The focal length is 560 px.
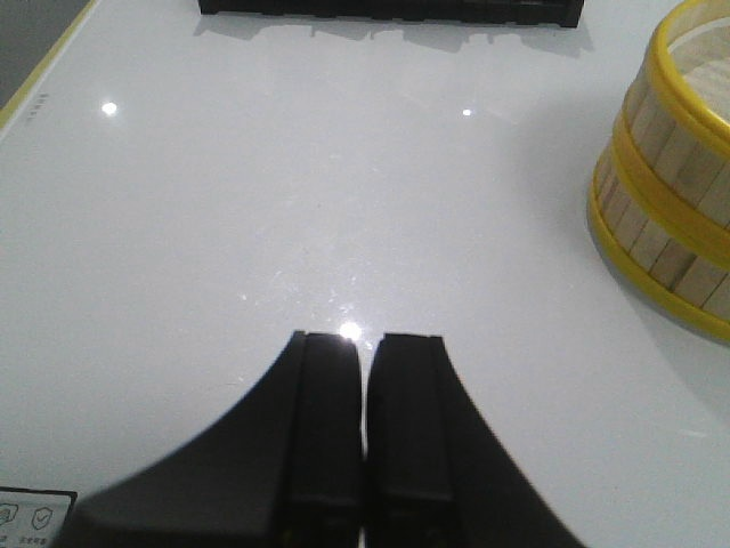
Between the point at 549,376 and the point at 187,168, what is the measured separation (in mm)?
310

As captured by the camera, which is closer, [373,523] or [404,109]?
[373,523]

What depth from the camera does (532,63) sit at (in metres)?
0.55

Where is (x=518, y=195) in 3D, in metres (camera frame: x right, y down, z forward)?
(0.117, -0.041, 0.432)

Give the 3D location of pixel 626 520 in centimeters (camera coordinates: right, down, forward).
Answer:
(13.1, 13.7, 28.4)

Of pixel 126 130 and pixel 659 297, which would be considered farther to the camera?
pixel 126 130

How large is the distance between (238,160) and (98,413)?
8.67 inches

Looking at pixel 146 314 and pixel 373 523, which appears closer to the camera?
pixel 373 523

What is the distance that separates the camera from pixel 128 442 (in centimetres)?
30.7

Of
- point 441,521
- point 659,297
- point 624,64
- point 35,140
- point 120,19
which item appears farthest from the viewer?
point 120,19

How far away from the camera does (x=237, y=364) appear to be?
0.34m

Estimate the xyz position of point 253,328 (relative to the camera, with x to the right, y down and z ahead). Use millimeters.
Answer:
(-71, 50, 353)

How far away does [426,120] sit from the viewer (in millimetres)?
491

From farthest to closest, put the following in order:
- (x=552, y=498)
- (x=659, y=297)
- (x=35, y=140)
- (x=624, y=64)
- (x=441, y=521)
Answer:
(x=624, y=64) > (x=35, y=140) > (x=659, y=297) > (x=552, y=498) > (x=441, y=521)

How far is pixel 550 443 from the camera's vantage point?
1.012 ft

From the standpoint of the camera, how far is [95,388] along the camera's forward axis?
0.33 m

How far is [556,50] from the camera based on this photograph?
564 mm

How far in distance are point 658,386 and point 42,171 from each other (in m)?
0.46

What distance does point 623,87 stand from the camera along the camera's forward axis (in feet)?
1.72

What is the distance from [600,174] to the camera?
0.41 m

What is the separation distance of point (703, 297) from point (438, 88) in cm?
29.0

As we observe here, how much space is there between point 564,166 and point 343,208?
0.601 ft

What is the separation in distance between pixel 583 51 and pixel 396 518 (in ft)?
1.91
